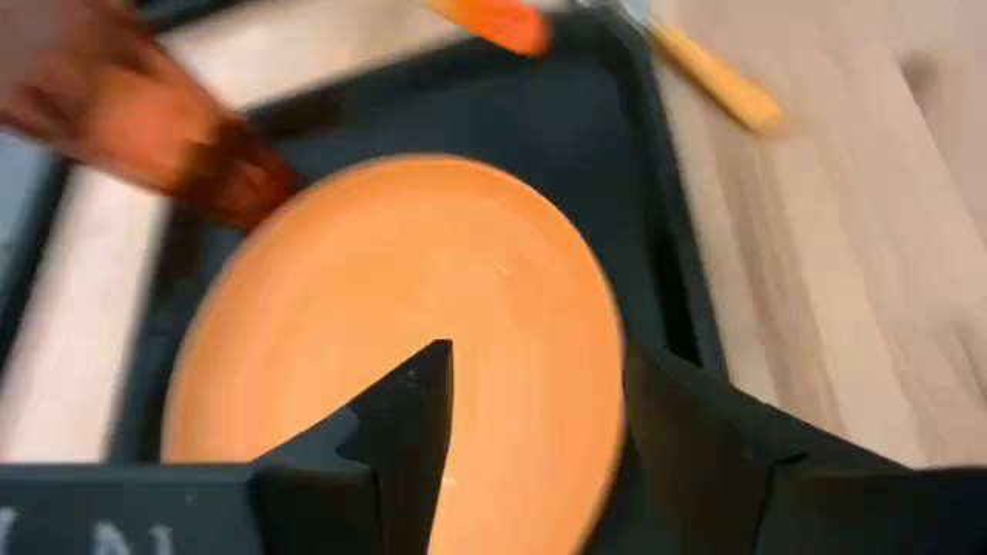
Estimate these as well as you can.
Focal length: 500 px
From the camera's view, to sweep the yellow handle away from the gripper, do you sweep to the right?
yes
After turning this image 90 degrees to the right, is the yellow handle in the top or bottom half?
bottom
